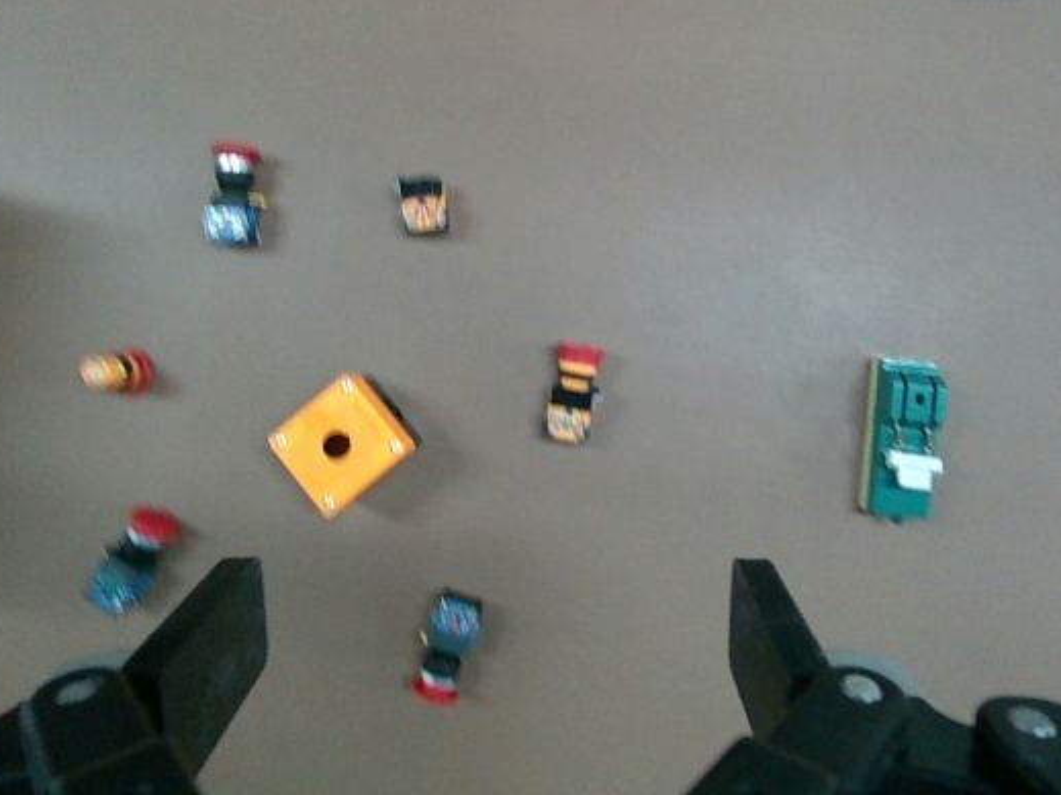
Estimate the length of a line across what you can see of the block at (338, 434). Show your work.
True size ≈ 7.6 cm
Edges: (310, 400), (375, 479)
Size in pixels = √((375 − 310)² + (479 − 400)²) = 102 px
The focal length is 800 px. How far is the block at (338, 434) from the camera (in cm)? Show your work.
Depth = focal length × true size / size in pixels = 800 × 7.6 / 102 = 59.6 cm
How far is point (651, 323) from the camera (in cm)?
64.3
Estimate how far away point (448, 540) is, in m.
0.637
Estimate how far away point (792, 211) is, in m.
0.646
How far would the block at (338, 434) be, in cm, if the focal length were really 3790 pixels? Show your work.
Depth = focal length × true size / size in pixels = 3790 × 7.6 / 102 = 282.4 cm
